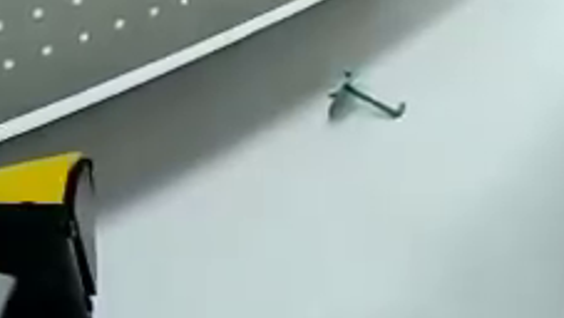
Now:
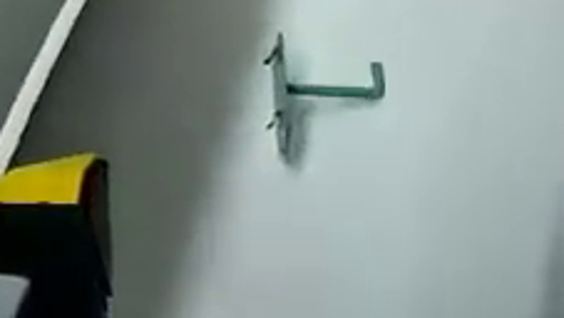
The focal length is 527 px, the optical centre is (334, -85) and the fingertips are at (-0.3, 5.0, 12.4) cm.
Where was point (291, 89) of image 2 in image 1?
[348, 88]
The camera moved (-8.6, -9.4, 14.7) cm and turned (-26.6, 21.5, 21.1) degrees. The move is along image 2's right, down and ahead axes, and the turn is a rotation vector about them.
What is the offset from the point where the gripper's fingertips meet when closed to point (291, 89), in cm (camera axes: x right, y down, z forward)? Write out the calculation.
Match in image 1: (348, 88)
Lens distortion: small
Corrected for the turn = (348, 88) rotated by (26.6, -21.5, -21.1) degrees = (165, -137)
Parallax in y = -137 − 89 = -226 px
Pixels from centre = -137 − (-85) = -52 px
Depth = (focal length × move down − pixels from centre × move ahead) / parallax = (527 × (-9.4) − (-52) × 14.7) / (-226) = (-4953.8 − (-764.4)) / (-226) = -4189.4 / (-226) = 18.5 cm
Right of the camera ≈ -1.6 cm
Down from the camera ≈ 6.4 cm
Offset = (right, down, depth) − fingertips = (-1.6, 6.4, 18.5) − (-0.3, 5.0, 12.4) = (-1.3, 1.4, 6.1) cm
Would the fingertips close on that exact spot? no
